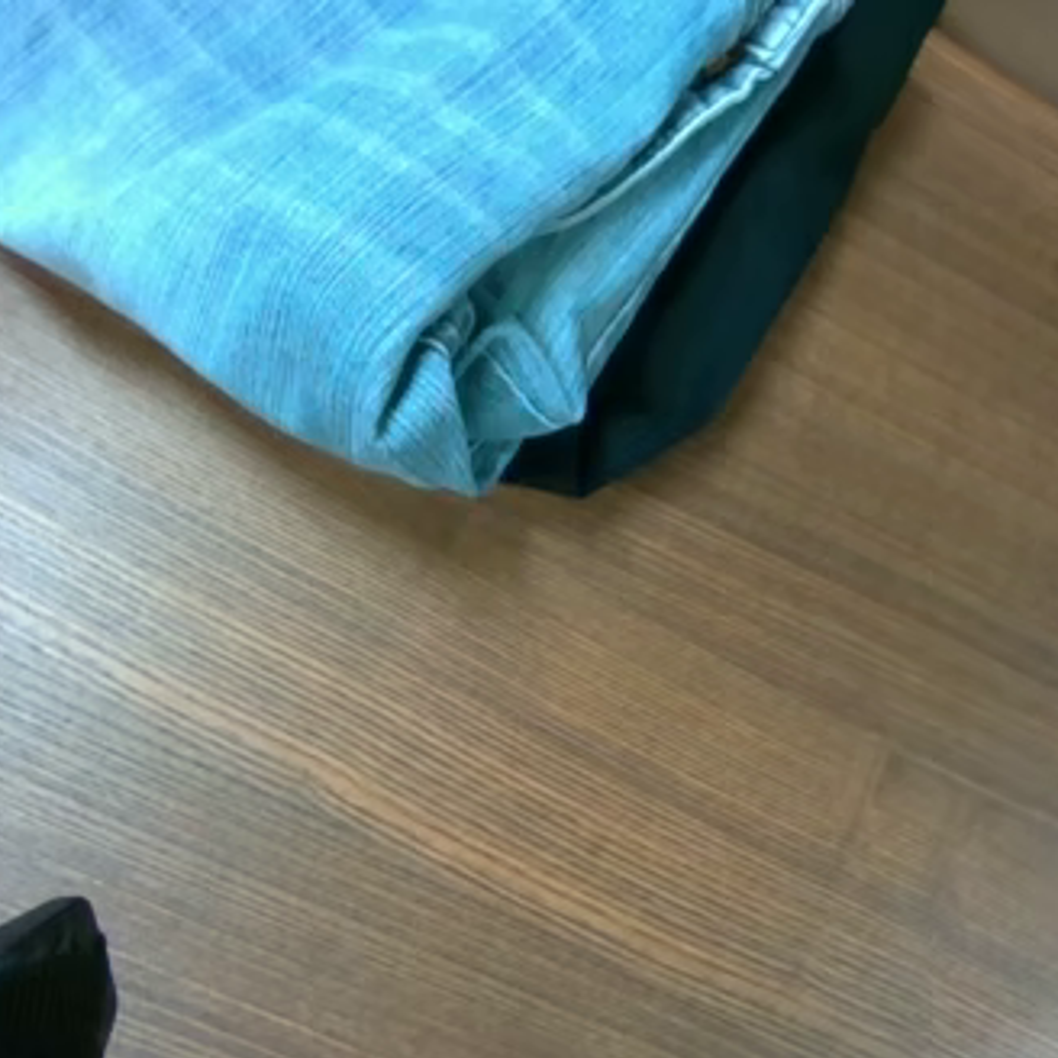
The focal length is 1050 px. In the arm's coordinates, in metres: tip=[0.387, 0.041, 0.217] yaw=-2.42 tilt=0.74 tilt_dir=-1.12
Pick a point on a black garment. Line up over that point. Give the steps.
Black garment: at (669, 375)
Going straight down, the gripper lands at: (437, 878)
Offset right in the image ≈ 0.063 m
Offset up in the image ≈ 0.155 m
Image right, in the arm's axes = (cos(yaw), sin(yaw)) = (cos(-2.42), sin(-2.42)) = (-0.751, -0.661)
Image up, in the arm's axes = (-sin(yaw), cos(yaw)) = (0.661, -0.751)
Move = offset right * image right + offset up * image up = 0.063 * (-0.751, -0.661) + 0.155 * (0.661, -0.751) = (0.055, -0.158) m
New position = tip + move = (0.387, 0.041) + (0.055, -0.158) = (0.442, -0.117) m
Length of the move = sqrt(0.055^2 + (-0.158)^2) = 0.167 m
Lined up before moving (within 0.02 m)? 0.167 >= 0.02, so no
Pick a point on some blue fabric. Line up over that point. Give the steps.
Blue fabric: at (369, 188)
Going straight down, the gripper lands at: (437, 878)
Offset right in the image ≈ -0.031 m
Offset up in the image ≈ 0.160 m
Image right, in the arm's axes = (cos(yaw), sin(yaw)) = (cos(-2.42), sin(-2.42)) = (-0.751, -0.661)
Image up, in the arm's axes = (-sin(yaw), cos(yaw)) = (0.661, -0.751)
Move = offset right * image right + offset up * image up = -0.031 * (-0.751, -0.661) + 0.160 * (0.661, -0.751) = (0.129, -0.100) m
New position = tip + move = (0.387, 0.041) + (0.129, -0.100) = (0.516, -0.059) m
Length of the move = sqrt(0.129^2 + (-0.100)^2) = 0.163 m
Lined up before moving (within 0.02 m)? 0.163 >= 0.02, so no
